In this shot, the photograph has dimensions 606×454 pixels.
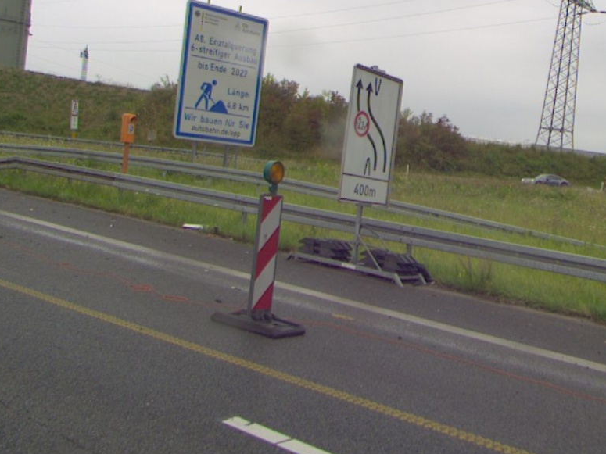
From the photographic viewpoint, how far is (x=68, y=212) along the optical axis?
15.8 meters

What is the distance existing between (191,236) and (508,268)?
19.0 feet

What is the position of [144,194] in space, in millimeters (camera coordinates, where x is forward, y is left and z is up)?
(18809, 3624, 761)

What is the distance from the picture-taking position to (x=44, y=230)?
12421 millimetres

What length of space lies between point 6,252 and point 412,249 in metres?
6.07

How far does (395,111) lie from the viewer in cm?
1217

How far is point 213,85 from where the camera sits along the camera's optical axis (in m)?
25.3

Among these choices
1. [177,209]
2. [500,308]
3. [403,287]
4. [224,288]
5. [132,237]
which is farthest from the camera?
[177,209]

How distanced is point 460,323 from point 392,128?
4506mm

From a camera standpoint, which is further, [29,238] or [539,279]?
[539,279]

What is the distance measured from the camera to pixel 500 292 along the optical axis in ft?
36.1

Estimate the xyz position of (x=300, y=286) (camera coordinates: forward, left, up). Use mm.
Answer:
(9821, 2, -713)

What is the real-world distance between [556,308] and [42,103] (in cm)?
6166

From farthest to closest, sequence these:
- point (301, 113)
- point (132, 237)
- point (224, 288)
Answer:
point (301, 113) → point (132, 237) → point (224, 288)

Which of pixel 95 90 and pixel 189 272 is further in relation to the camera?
pixel 95 90

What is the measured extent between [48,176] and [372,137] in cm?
1101

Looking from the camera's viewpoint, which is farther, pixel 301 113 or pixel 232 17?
pixel 301 113

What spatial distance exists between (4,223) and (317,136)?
177ft

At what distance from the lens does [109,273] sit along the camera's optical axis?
9263 mm

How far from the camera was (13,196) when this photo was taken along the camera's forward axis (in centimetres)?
1809

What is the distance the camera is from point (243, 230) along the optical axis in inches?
578

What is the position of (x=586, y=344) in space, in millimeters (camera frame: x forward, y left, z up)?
(8160, -3099, -1250)

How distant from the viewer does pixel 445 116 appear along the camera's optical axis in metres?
71.2
